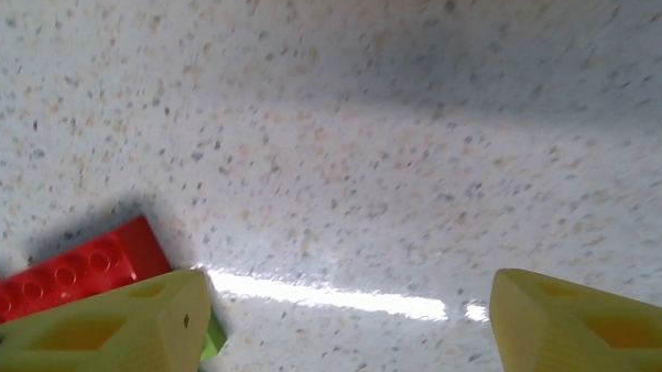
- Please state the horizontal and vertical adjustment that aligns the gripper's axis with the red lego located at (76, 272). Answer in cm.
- left by 10.2 centimetres, then down by 4.8 centimetres
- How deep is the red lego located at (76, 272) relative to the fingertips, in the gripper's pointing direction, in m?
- 0.053 metres
